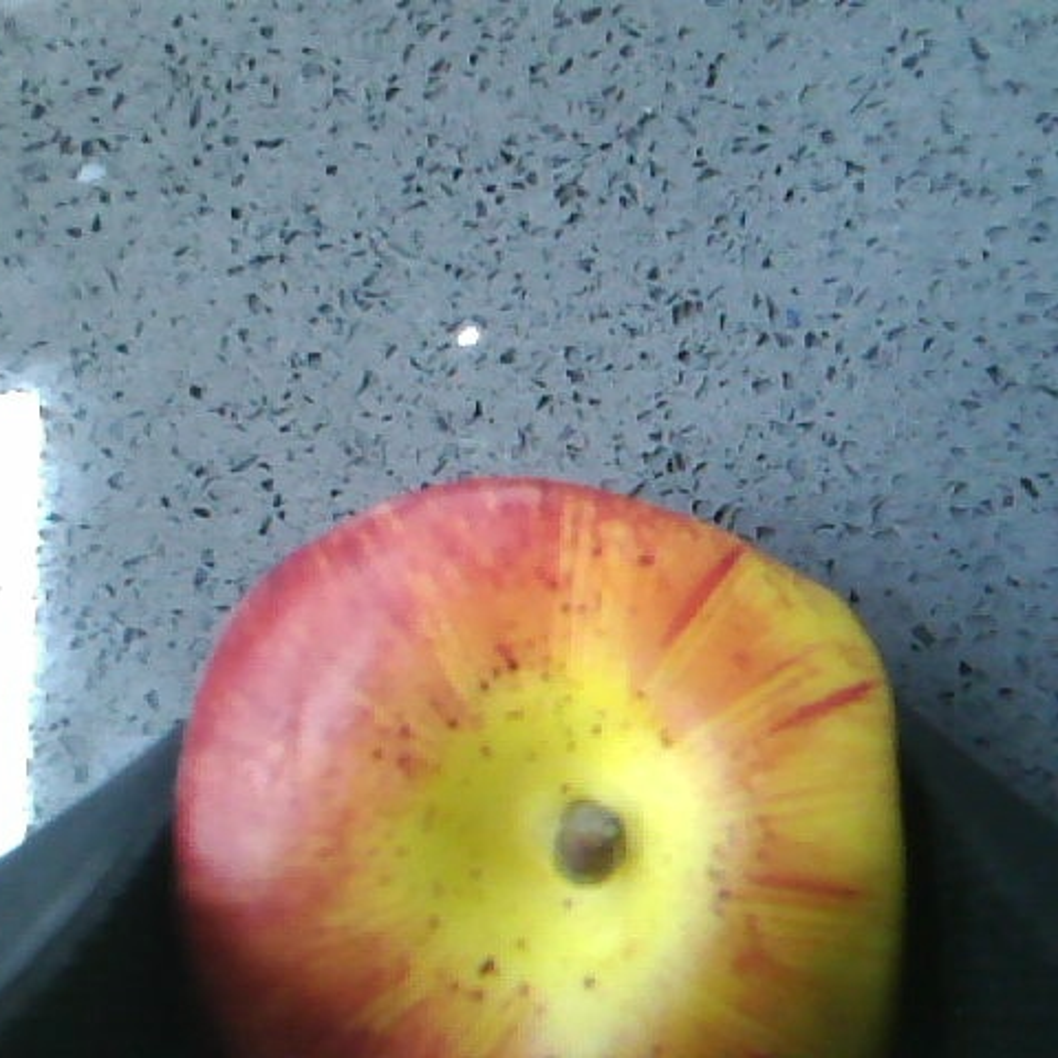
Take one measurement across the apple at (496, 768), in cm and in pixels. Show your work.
Physical span ≈ 5.7 cm
Endpoints: (181, 768), (895, 768)
Apparent span = 895 - 181 = 714 px
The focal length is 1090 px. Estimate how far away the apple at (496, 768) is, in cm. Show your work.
Depth = focal length · physical span / apparent span = 1090 · 5.7 / 714 = 8.7 cm
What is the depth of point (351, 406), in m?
0.161
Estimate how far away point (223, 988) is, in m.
0.085
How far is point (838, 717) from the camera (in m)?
0.086
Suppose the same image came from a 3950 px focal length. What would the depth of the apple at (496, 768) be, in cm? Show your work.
Depth = focal length · physical span / apparent span = 3950 · 5.7 / 714 = 31.5 cm
